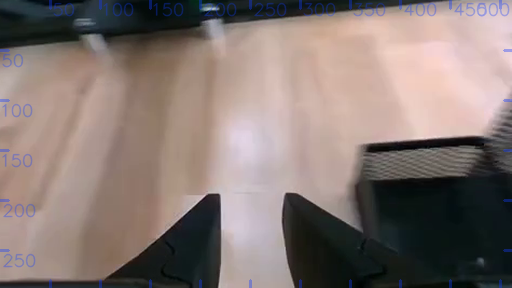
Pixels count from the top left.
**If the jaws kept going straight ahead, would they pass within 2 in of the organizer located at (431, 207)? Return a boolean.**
false

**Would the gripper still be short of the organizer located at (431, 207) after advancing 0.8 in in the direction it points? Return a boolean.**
true

